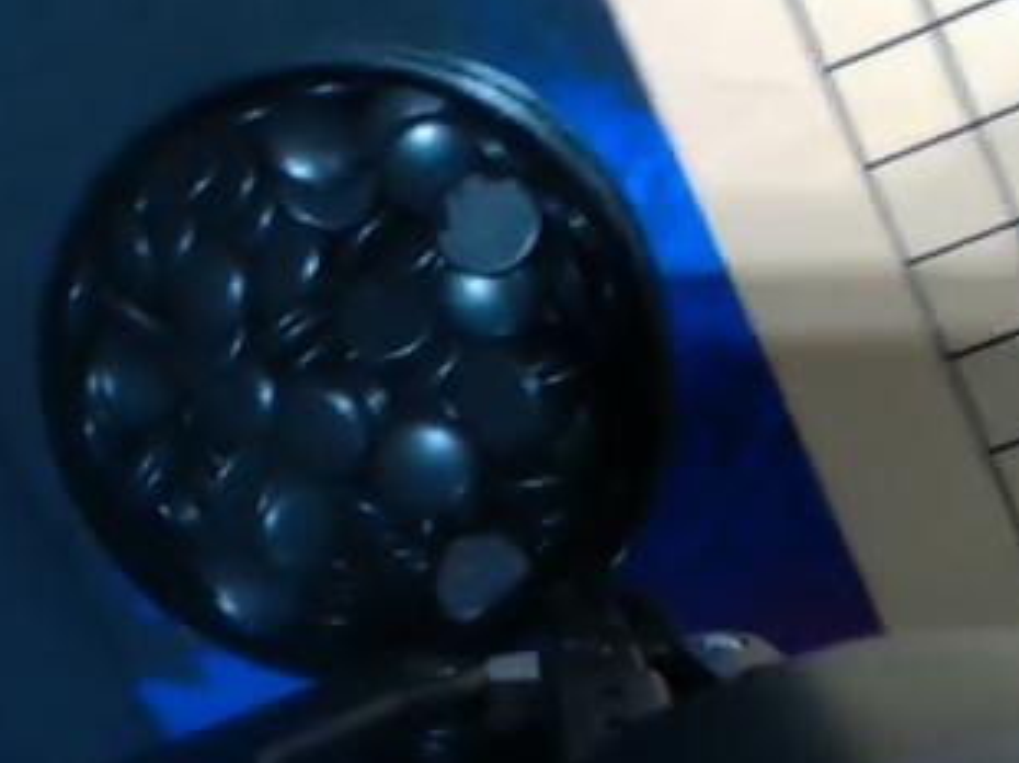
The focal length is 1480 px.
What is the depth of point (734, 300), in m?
0.330
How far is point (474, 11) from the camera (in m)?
0.329
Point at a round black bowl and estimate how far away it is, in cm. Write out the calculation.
Location: (356, 333)
Endpoints: (44, 400), (663, 323)
Apparent span = sqrt((663 - 44)^2 + (400 - 323)^2) = 624 px
True span ≈ 12.7 cm
Distance from the camera = focal length * true span / apparent span = 1480 * 12.7 / 624 = 30.1 cm
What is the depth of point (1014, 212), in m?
0.317
